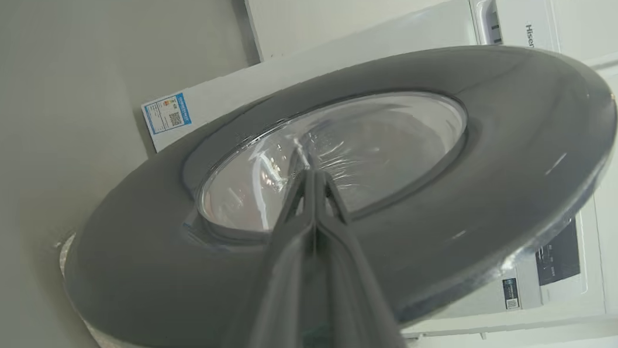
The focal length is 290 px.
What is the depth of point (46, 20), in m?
0.46
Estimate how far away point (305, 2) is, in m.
1.01
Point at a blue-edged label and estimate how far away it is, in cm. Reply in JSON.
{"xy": [168, 112], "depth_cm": 61.4}
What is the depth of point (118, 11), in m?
0.62
